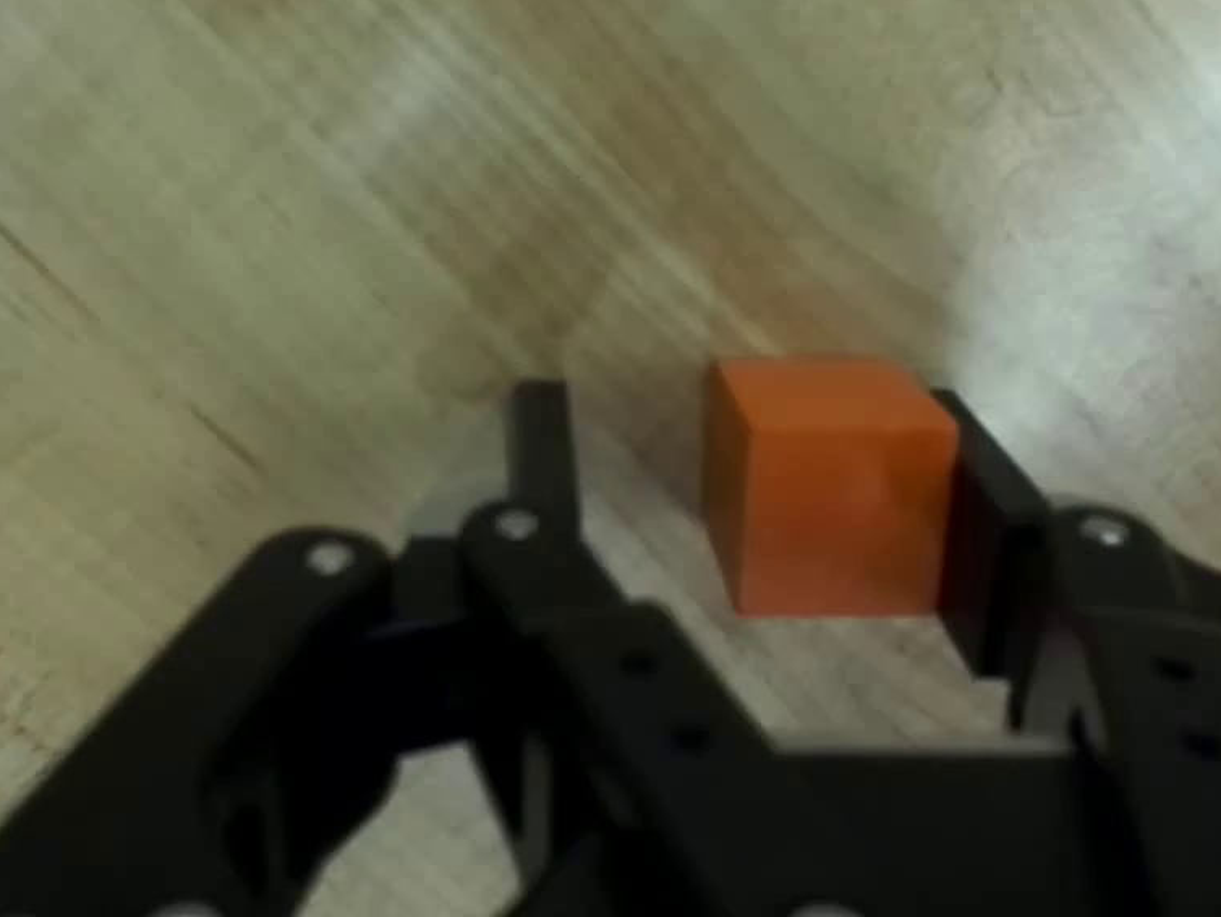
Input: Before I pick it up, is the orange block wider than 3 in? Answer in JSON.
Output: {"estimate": false}
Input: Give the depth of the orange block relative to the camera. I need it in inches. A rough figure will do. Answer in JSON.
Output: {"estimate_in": 6}
